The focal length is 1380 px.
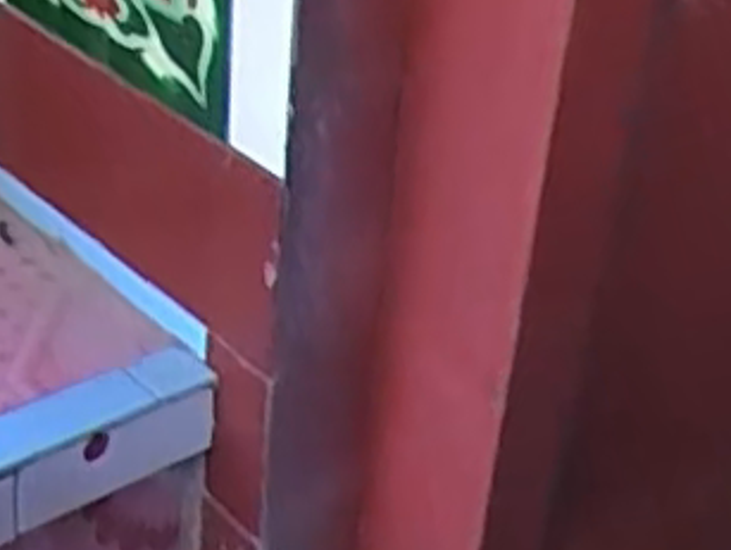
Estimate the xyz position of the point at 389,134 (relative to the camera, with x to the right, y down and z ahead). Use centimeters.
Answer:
(1.6, -9.3, 92.1)

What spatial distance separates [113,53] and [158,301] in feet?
0.598

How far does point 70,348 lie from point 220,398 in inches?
4.91

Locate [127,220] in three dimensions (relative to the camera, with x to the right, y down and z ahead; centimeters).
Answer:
(-21.5, -5.0, 123.6)

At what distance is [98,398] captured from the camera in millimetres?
927

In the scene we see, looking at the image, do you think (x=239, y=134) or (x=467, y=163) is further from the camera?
(x=467, y=163)

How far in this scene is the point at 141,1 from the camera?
0.891 meters

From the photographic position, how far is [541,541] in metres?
1.308

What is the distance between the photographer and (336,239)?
0.905 meters

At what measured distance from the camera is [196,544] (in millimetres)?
1045

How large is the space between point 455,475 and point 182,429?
20.5 centimetres

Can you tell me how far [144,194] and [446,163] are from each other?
34.6 centimetres

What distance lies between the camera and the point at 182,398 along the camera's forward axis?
95.5 centimetres

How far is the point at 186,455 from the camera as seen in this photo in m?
1.002

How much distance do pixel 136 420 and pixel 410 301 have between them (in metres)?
0.204

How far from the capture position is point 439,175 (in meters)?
0.942

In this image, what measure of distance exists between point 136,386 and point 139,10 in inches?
10.03

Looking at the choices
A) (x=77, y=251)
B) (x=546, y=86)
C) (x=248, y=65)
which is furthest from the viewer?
(x=77, y=251)

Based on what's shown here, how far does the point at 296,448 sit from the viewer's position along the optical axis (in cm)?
104.8

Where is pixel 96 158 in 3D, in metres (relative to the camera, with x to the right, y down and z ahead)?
(-0.234, -0.102, 1.191)

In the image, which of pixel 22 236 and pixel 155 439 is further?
pixel 22 236

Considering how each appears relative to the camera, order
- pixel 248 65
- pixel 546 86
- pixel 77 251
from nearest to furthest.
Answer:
1. pixel 248 65
2. pixel 546 86
3. pixel 77 251

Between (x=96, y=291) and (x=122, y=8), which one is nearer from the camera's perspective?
(x=122, y=8)
